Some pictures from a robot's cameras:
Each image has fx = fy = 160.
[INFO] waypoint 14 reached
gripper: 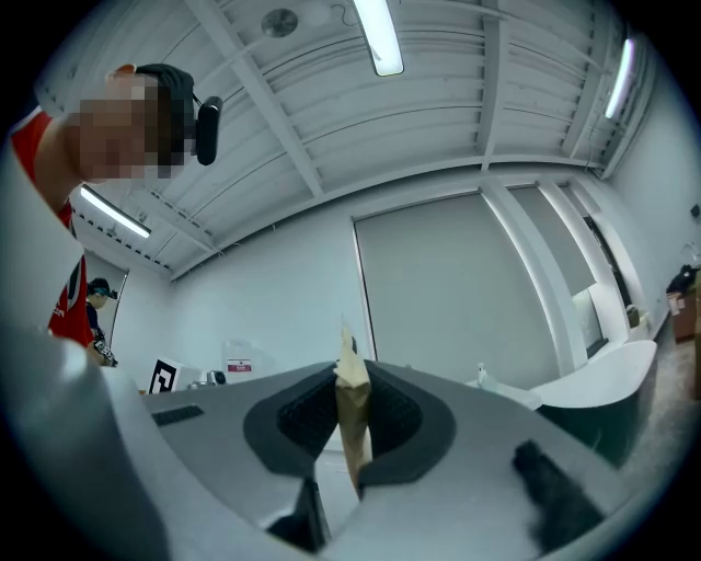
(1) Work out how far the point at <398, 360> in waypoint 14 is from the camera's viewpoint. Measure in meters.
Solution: 1.18
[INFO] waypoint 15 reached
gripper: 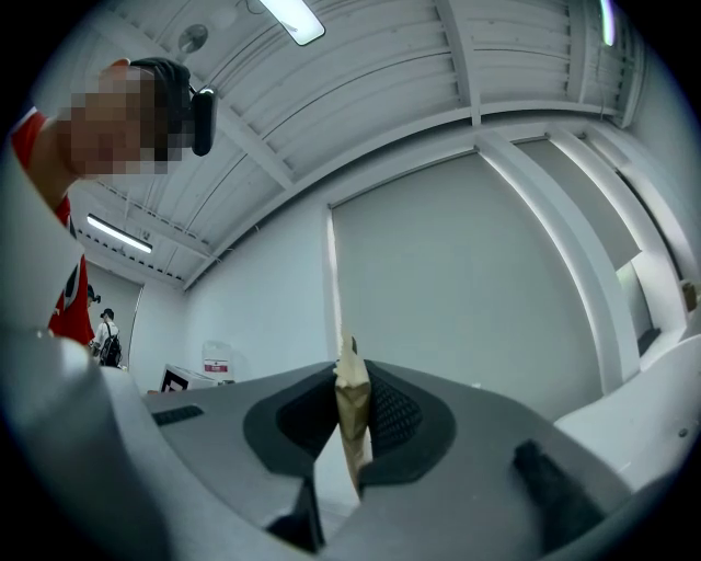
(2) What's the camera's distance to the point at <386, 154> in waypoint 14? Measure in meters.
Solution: 1.45
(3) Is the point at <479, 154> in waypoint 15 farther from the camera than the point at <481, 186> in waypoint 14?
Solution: No.
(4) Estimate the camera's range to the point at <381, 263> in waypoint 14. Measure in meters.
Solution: 1.54
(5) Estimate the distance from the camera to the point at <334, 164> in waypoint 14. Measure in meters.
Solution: 1.51
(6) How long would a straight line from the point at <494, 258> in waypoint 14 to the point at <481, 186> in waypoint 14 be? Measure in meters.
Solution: 0.93
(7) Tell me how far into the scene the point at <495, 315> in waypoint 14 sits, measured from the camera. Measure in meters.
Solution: 1.08
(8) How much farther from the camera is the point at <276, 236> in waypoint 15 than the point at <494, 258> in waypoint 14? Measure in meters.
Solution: 0.35
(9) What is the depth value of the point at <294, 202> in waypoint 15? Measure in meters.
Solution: 1.69
